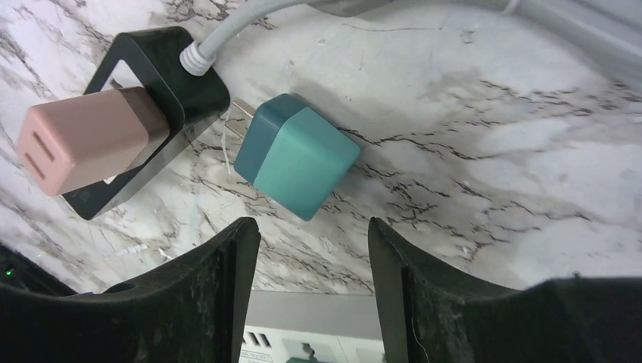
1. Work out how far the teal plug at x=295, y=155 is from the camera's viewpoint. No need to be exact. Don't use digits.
fourteen centimetres
